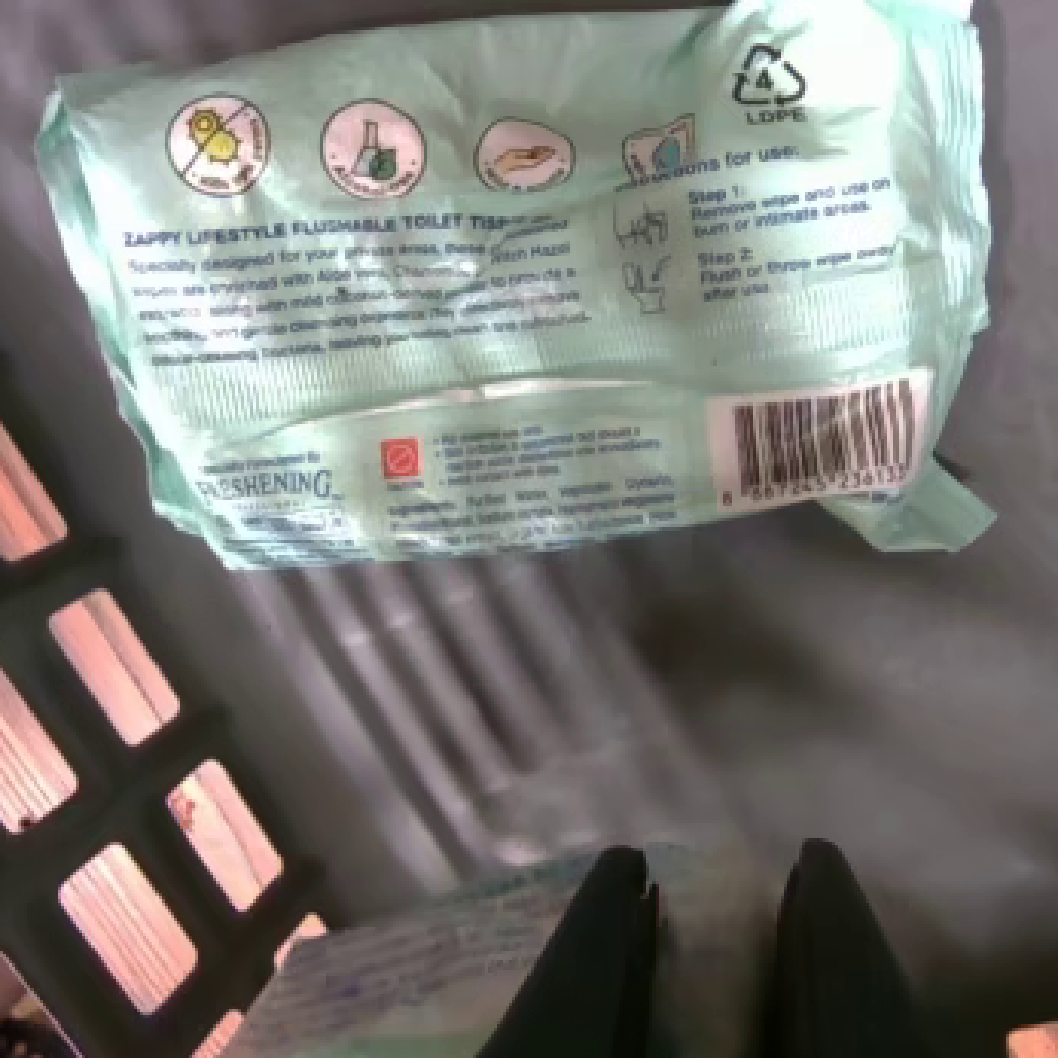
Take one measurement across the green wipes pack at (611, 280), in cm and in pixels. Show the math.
True span ≈ 12.0 cm
Opposite edges: (87, 295), (986, 270)
Apparent span = √((986 − 87)² + (295 − 270)²) = 899 px
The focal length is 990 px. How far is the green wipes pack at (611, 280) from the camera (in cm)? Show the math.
Distance = focal length × true span / apparent span = 990 × 12.0 / 899 = 13.2 cm
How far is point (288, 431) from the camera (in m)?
0.14
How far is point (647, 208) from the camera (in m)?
0.13
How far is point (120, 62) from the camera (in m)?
0.15
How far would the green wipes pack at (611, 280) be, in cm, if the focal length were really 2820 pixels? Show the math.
Distance = focal length × true span / apparent span = 2820 × 12.0 / 899 = 37.6 cm
